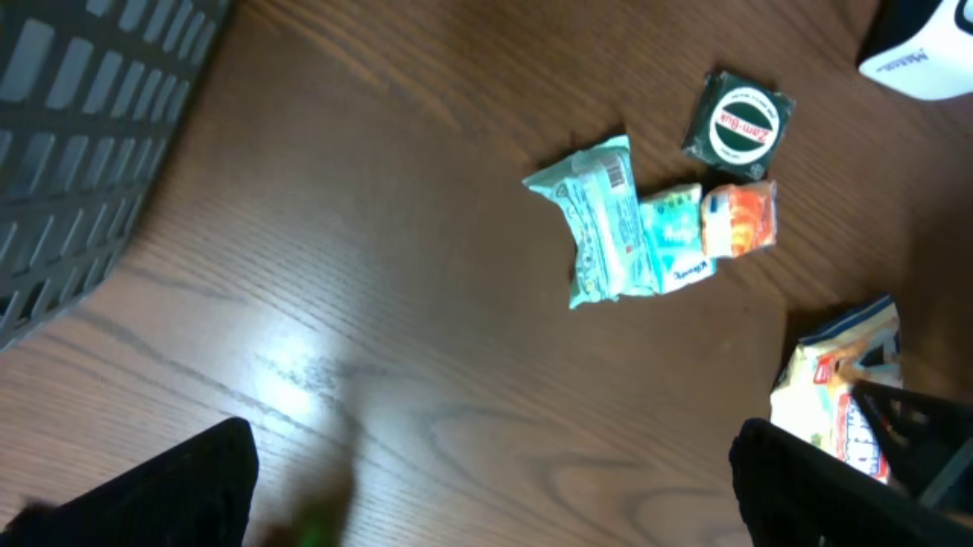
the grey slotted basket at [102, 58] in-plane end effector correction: 158mm left, 64mm up
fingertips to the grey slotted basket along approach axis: 147mm
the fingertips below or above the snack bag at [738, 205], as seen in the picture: below
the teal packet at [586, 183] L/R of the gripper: right
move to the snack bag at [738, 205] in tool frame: 180mm right, 40mm down, 272mm forward
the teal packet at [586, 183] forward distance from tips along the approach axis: 267mm
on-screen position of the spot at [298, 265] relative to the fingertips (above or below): above
